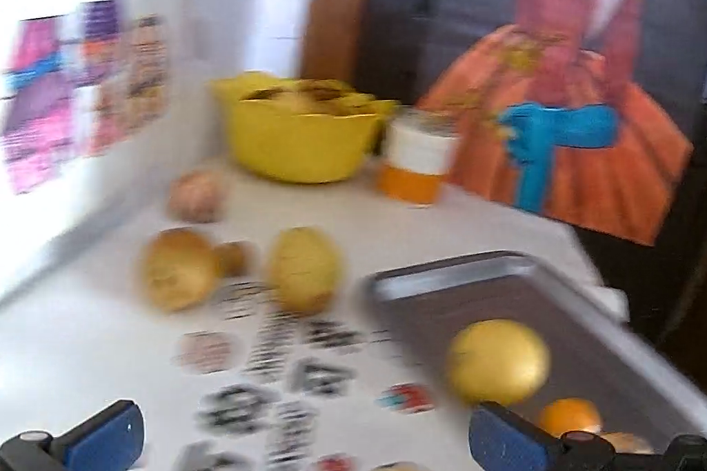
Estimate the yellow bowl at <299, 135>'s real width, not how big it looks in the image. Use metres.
About 0.175 m across.

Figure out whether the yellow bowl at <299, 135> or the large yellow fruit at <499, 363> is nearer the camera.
It looks like the large yellow fruit is nearer.

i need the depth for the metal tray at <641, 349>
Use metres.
Roughly 0.346 m.

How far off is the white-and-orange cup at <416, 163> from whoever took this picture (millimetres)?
552 mm from the camera.

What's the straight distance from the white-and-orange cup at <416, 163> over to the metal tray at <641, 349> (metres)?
Roughly 0.315 m.

